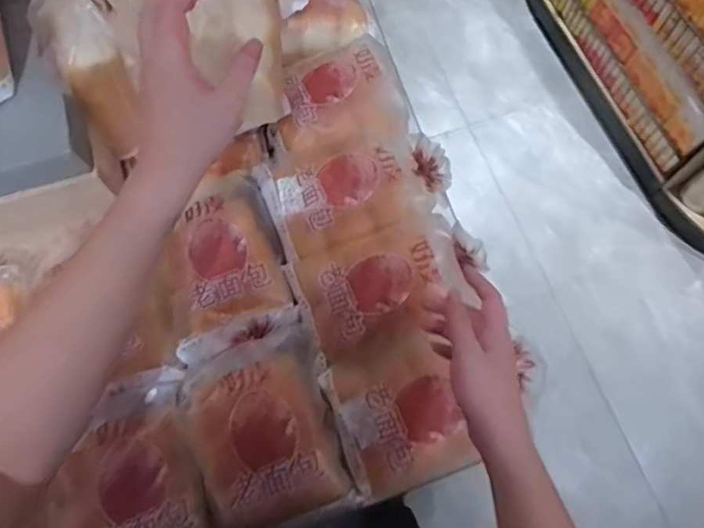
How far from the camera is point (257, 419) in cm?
59.2

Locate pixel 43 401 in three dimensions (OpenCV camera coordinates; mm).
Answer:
(-214, 93, 419)

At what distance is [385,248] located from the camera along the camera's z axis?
2.117ft

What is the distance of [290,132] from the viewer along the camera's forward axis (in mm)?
730

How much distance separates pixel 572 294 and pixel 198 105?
1427 millimetres

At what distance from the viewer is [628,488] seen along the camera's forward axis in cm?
142.2

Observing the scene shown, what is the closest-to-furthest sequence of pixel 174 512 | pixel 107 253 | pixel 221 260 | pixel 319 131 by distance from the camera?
pixel 107 253 < pixel 174 512 < pixel 221 260 < pixel 319 131

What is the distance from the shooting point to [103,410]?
2.019 feet

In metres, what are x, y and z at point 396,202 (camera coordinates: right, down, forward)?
(0.054, -0.077, 0.684)

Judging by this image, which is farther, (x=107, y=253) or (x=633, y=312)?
(x=633, y=312)

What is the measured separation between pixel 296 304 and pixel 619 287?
1.255 meters

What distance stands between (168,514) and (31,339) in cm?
25.1

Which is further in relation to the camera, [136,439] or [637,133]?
[637,133]

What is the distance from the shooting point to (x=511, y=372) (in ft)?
1.566

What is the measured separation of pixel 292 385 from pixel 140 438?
0.521 feet

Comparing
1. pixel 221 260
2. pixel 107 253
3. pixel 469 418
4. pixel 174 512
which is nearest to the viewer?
pixel 107 253

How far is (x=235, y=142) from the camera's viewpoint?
0.715 m

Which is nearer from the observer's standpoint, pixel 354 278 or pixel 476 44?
pixel 354 278

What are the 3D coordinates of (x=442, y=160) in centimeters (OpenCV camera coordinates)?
(11.4, -13.2, 69.7)

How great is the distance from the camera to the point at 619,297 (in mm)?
1603

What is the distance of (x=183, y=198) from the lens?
0.428m

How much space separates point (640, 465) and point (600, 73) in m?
1.109

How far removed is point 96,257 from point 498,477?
13.73 inches
